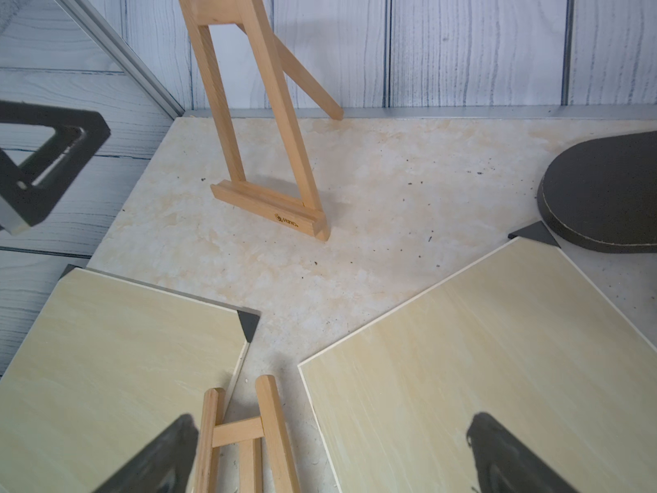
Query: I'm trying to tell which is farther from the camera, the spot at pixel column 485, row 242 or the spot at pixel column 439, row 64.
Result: The spot at pixel column 439, row 64
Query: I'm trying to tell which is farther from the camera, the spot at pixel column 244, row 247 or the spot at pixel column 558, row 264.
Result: The spot at pixel column 244, row 247
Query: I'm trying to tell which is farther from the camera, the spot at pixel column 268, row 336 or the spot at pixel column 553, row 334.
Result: The spot at pixel column 268, row 336
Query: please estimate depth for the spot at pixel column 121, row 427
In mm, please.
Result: About 363 millimetres
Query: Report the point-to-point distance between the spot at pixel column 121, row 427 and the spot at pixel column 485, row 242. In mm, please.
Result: About 509 millimetres
